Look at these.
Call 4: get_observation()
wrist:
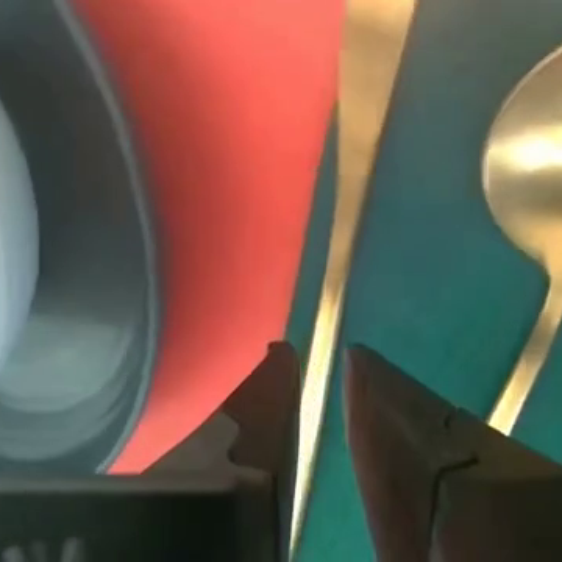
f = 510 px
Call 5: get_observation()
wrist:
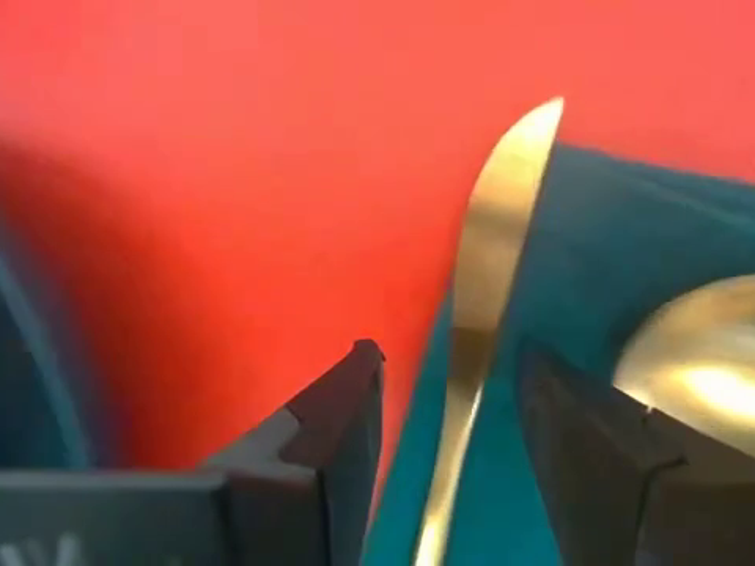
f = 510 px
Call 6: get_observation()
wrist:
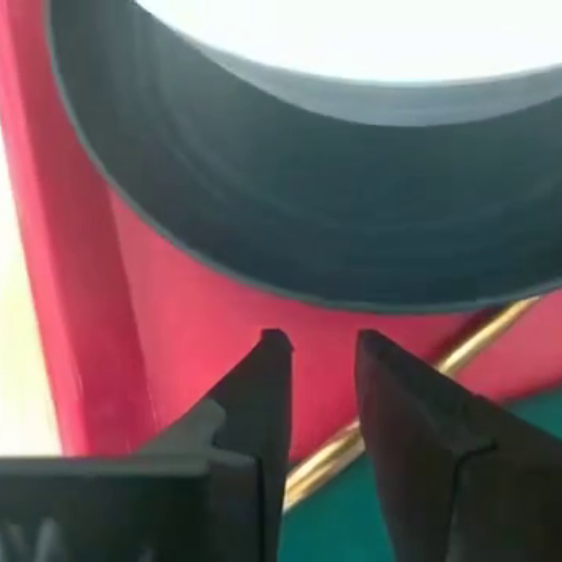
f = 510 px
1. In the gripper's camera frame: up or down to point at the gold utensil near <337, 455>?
down
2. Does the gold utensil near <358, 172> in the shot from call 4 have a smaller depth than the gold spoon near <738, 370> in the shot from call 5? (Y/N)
N
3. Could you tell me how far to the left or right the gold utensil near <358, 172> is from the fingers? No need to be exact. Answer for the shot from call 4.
0.01 metres right
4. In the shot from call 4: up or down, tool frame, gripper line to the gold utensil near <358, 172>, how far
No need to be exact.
0.04 metres up
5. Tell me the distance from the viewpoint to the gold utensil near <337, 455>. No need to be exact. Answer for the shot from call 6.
around 0.15 metres
